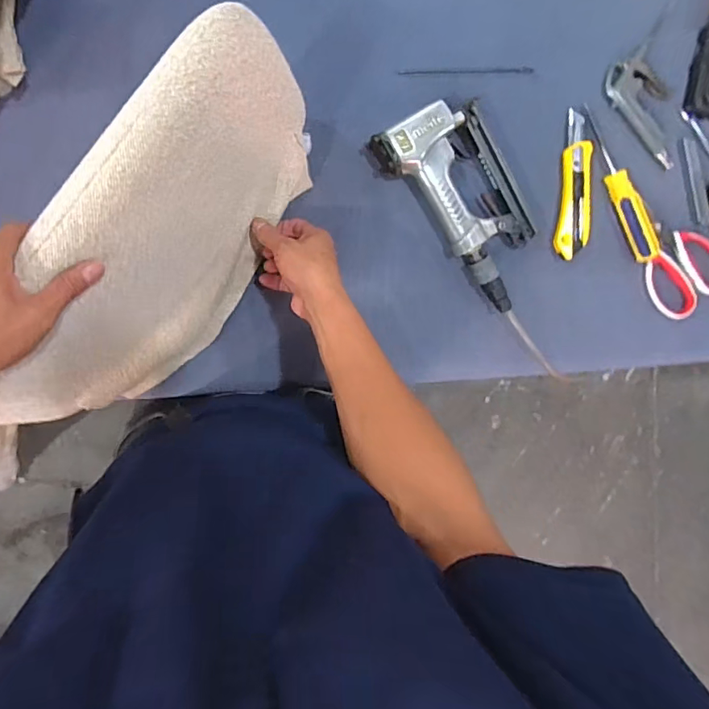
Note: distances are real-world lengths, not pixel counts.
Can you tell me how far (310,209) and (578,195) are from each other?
32.6 centimetres

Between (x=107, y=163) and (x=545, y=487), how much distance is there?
4.835ft

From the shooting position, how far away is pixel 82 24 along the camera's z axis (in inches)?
19.32

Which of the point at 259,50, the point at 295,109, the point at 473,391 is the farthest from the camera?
the point at 473,391

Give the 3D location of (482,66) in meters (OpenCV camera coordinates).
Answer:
(0.154, -0.353, 0.582)

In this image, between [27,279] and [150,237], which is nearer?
[27,279]

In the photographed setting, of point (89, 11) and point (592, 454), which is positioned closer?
point (89, 11)

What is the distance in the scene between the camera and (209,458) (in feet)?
1.347

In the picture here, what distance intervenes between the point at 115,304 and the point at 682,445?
168.0cm

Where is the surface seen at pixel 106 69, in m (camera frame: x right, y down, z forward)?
(-0.288, -0.332, 0.523)

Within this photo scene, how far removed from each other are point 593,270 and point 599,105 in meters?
0.200

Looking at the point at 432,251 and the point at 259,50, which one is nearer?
the point at 259,50

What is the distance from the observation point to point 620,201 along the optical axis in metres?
0.604

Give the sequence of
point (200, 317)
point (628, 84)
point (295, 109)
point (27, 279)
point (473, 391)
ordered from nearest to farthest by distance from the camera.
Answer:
point (27, 279), point (295, 109), point (200, 317), point (628, 84), point (473, 391)

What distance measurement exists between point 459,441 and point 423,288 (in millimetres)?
958

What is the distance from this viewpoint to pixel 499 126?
592 mm

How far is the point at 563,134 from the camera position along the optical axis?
0.597 meters

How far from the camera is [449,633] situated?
0.236 m

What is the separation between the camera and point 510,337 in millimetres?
637

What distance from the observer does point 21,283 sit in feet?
1.124

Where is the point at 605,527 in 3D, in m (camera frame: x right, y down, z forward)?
(0.740, 0.503, 1.589)

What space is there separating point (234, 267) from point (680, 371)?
1.496 meters

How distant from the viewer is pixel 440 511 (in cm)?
37.3
